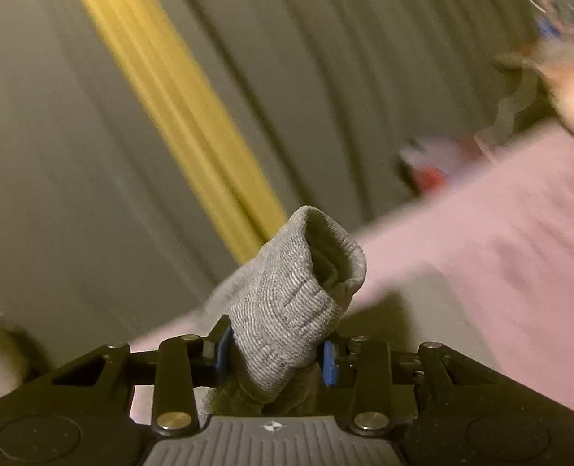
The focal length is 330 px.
Can you measure pixel (x=293, y=335) to pixel (x=158, y=267) in centimetres?
Answer: 119.6 centimetres
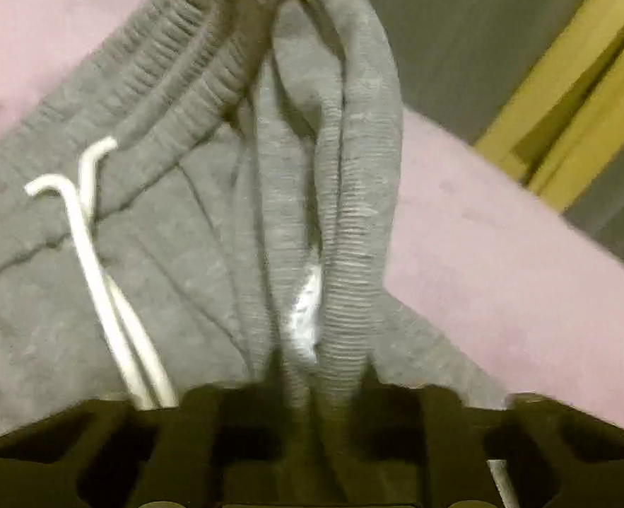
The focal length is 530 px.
Can you measure pixel (x=605, y=295) to pixel (x=204, y=358) in centimetres?
Answer: 24.1 centimetres
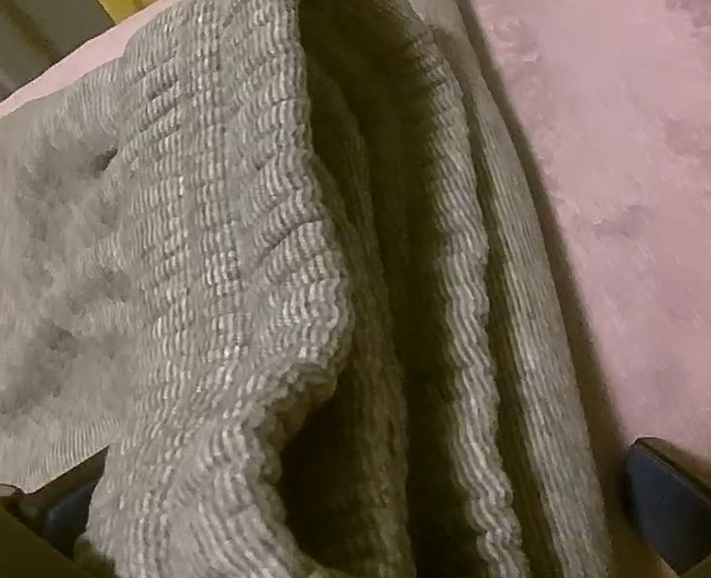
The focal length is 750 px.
Can you measure pixel (x=563, y=144) to pixel (x=548, y=491) in centimetres?
Answer: 10.4 centimetres
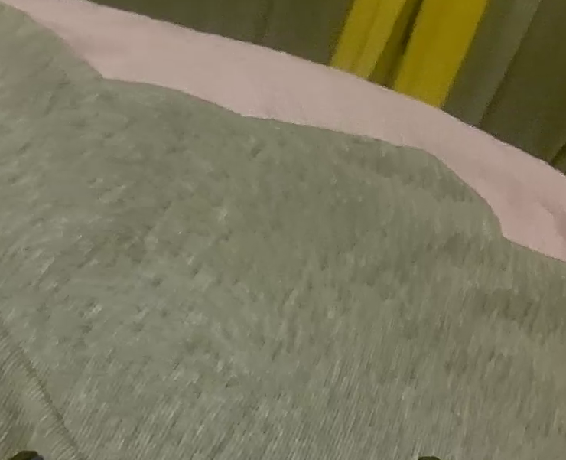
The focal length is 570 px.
Can you measure pixel (x=266, y=389) to pixel (x=151, y=311) in centimetres?
Answer: 4.5 centimetres
